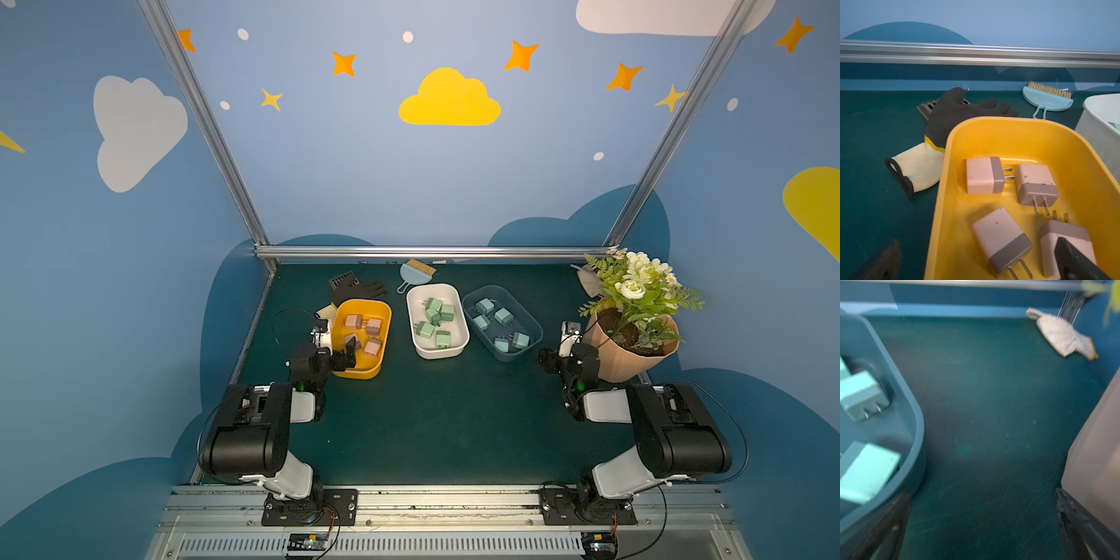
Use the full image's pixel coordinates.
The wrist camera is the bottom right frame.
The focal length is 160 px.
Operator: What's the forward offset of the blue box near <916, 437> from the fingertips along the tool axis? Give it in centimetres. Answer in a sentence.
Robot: The along-axis distance from the fingertips to the blue box near <916, 437> works out to 3 centimetres.
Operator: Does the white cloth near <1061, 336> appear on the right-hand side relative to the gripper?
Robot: yes
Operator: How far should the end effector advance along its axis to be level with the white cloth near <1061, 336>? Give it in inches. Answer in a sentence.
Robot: Along where the gripper points, the separation between its tips and the white cloth near <1061, 336> is 12 inches.
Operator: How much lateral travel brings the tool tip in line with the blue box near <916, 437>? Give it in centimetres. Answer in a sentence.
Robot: The lateral move that lines the hand up with the blue box near <916, 437> is 5 centimetres left.
